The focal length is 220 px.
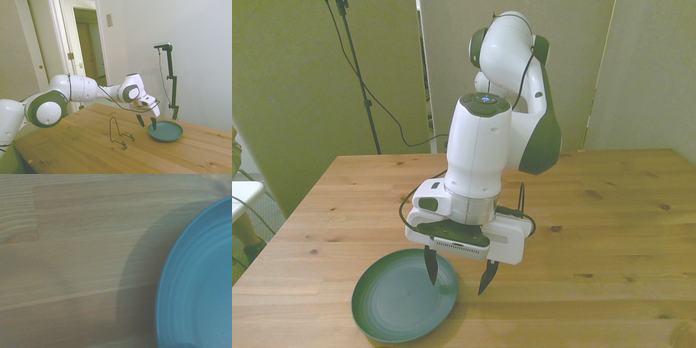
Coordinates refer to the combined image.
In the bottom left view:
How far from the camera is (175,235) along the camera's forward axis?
18.1cm

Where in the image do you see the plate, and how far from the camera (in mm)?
(203, 286), 169 mm

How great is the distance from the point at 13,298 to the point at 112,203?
0.103 m

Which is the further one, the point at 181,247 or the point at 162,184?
the point at 162,184

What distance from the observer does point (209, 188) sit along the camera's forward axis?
0.644ft

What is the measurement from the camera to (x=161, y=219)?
0.183m

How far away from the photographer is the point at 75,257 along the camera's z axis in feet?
0.542

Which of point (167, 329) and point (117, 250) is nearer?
point (167, 329)

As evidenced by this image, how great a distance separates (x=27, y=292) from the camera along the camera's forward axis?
155mm

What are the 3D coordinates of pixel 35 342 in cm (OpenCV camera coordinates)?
(-5.3, 5.3, 14.8)

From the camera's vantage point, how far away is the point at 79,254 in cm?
16.6

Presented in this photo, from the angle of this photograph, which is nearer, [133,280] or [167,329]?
[167,329]

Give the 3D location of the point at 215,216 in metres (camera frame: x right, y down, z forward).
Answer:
(0.076, -0.036, 0.168)

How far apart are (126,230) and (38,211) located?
7.0 centimetres

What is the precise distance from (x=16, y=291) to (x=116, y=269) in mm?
73

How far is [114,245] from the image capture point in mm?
172

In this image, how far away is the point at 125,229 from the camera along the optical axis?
17.6cm

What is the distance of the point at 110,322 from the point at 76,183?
0.371ft

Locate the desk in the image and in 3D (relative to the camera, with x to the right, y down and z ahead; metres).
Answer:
(72, 246), at (-0.032, -0.013, 0.167)
